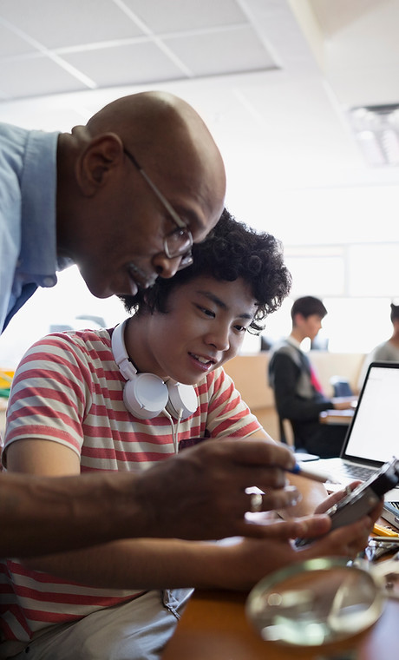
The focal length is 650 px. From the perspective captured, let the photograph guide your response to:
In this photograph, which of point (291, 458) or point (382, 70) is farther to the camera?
point (382, 70)

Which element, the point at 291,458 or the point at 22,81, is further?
the point at 22,81

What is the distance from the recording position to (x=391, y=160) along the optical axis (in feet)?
20.9

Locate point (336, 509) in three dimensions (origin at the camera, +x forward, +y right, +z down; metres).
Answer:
(0.91, 0.19, 0.25)

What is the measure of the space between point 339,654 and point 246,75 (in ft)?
14.3

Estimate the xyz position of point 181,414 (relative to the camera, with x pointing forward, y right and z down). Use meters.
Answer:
(1.29, -0.04, 0.17)

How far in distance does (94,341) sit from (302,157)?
547 cm

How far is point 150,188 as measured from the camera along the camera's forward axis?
1.01 m

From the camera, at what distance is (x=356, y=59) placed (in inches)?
175

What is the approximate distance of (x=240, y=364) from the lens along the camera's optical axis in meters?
6.50

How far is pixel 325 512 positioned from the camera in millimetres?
1035

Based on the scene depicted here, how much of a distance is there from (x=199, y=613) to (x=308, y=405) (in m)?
3.33

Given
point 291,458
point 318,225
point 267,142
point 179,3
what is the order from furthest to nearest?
point 318,225, point 267,142, point 179,3, point 291,458

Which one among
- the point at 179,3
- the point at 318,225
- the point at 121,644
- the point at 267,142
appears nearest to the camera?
the point at 121,644

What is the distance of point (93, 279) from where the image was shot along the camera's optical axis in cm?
109

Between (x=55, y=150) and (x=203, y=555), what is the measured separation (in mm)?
641

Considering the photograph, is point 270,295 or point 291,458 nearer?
point 291,458

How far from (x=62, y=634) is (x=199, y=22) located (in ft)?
11.5

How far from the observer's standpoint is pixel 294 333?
14.7ft

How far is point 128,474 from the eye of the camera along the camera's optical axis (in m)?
0.65

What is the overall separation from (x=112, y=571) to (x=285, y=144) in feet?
18.2

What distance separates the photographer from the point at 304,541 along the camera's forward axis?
859mm

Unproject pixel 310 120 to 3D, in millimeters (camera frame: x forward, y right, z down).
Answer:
(5301, 911, -1713)
